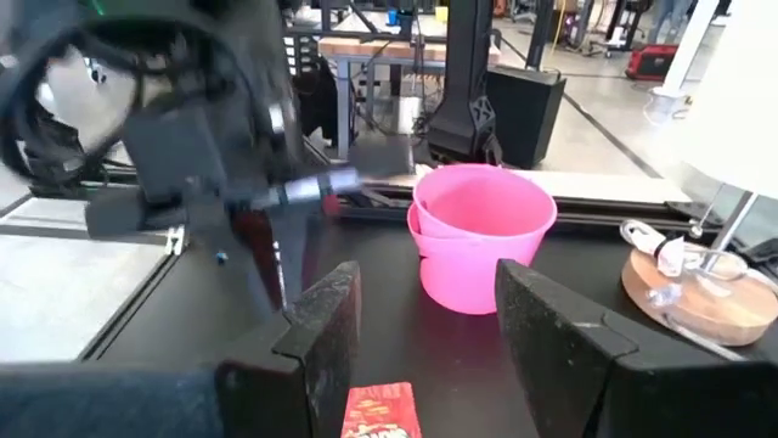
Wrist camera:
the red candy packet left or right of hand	left
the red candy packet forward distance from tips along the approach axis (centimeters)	14.8
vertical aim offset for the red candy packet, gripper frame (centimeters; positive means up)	-21.2
